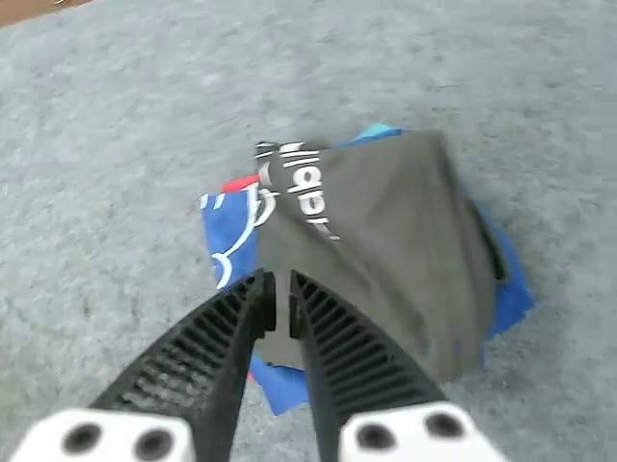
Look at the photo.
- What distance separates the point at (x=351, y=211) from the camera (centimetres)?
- In this image, the depth of the point at (x=351, y=211) is roughly 26.2 centimetres.
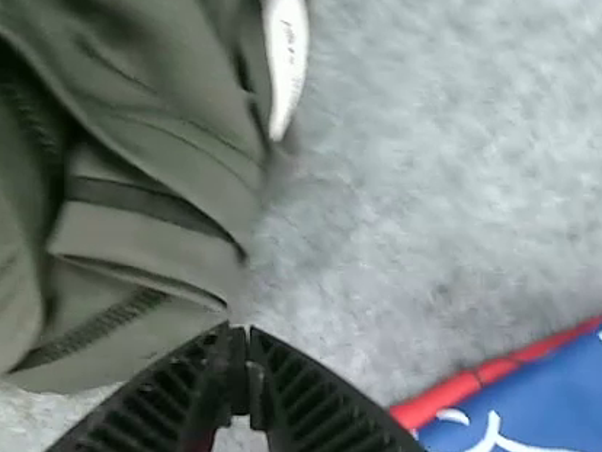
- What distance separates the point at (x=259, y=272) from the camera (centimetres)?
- In this image, the depth of the point at (x=259, y=272) is roughly 20.6 centimetres.
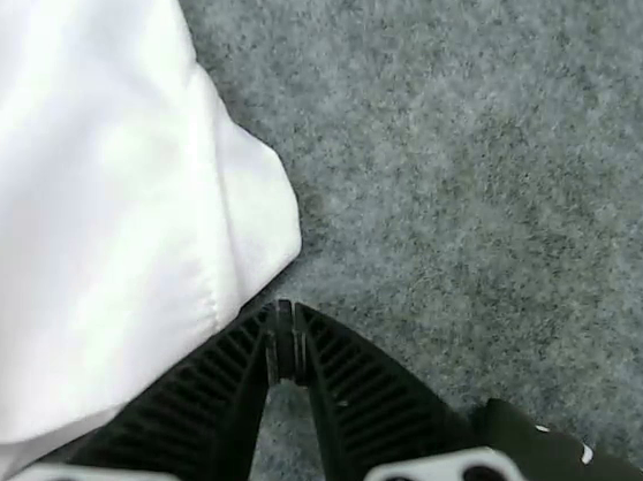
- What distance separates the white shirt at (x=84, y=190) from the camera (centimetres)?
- In this image, the depth of the white shirt at (x=84, y=190) is roughly 12.8 centimetres.
